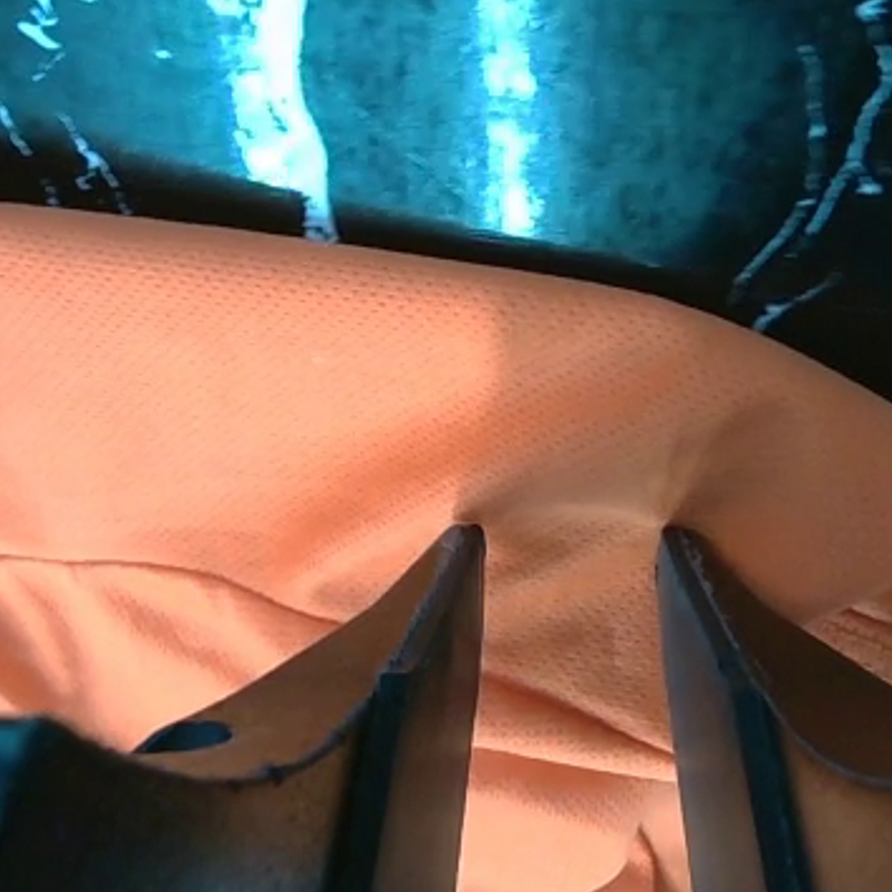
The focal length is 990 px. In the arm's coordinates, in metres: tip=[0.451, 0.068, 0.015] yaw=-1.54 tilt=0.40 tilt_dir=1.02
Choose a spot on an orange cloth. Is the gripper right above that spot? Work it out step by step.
Orange cloth: pixel (91, 459)
Where the gripper would land: (567, 547)
Error right in the image ≈ -0.086 m
Error up in the image ≈ -0.001 m
Image right, in the arm's axes = (cos(yaw), sin(yaw)) = (cos(-1.54), sin(-1.54)) = (0.031, -1.000)
Image up, in the arm's axes = (-sin(yaw), cos(yaw)) = (1.000, 0.031)
Move = error right · image right + error up · image up = -0.086 · (0.031, -1.000) + (-0.001) · (1.000, 0.031) = (-0.004, 0.086) m
Target = tip + move = (0.451, 0.068) + (-0.004, 0.086) = (0.447, 0.154) m
Distance to move = √((-0.004)² + 0.086²) = 0.086 m
Lined up (within 0.02 m)? 0.086 ≥ 0.02, so no
